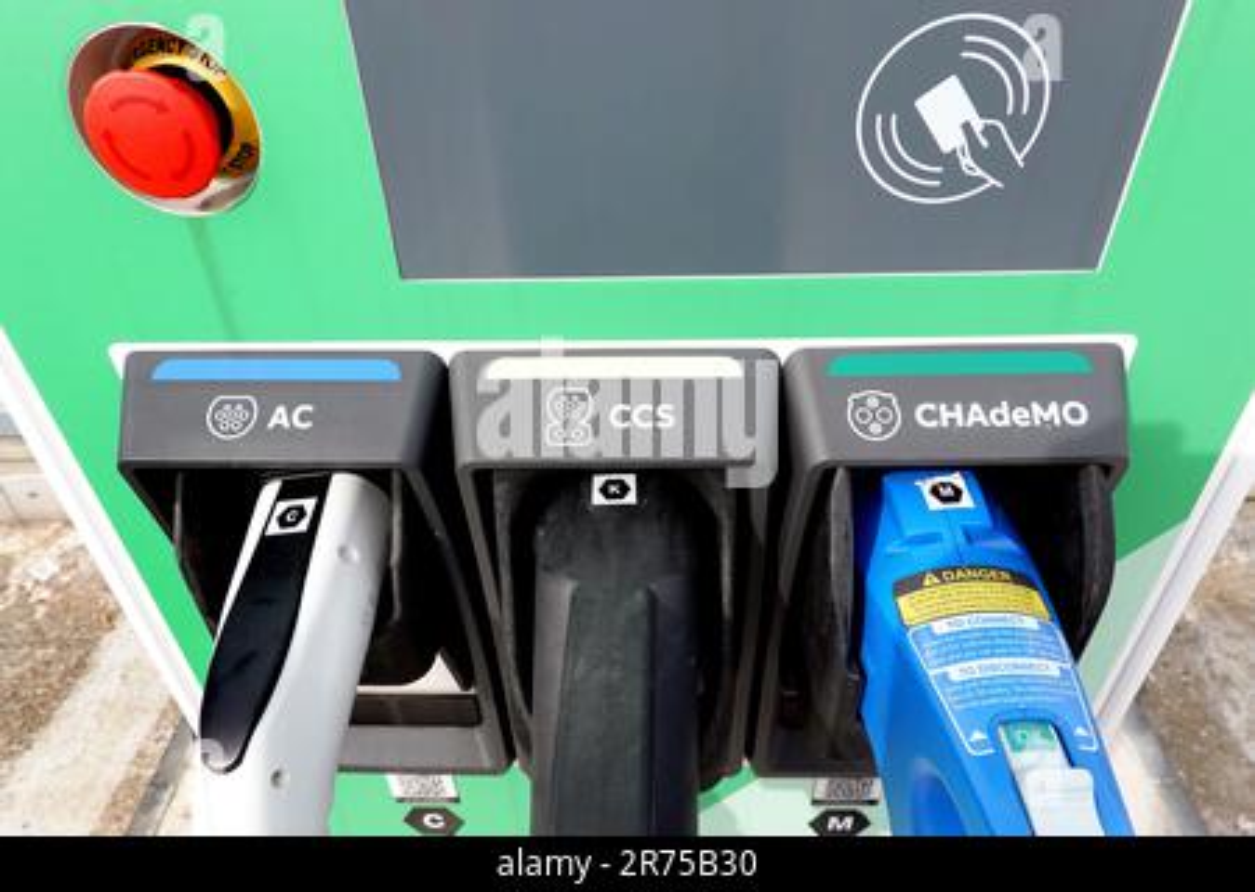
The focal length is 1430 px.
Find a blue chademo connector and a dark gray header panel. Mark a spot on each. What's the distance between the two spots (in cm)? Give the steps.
Blue chademo connector: pixel (971, 673), depth ≈ 59.2 cm
Dark gray header panel: pixel (957, 405), depth ≈ 64.6 cm
Offset across the image ≈ 11.3 cm
Depth offset = 64.6 − 59.2 = 5.4 cm
Straight-line distance = √(offset across the image² + depth offset²) = √(11.3² + 5.4²) = 12.5 cm
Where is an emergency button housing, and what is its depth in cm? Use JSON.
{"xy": [165, 118], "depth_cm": 60.0}
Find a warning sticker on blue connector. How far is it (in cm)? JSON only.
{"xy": [1002, 675], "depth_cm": 59.0}
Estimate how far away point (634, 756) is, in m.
0.593
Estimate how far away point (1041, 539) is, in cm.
69.1
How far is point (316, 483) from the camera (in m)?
0.664
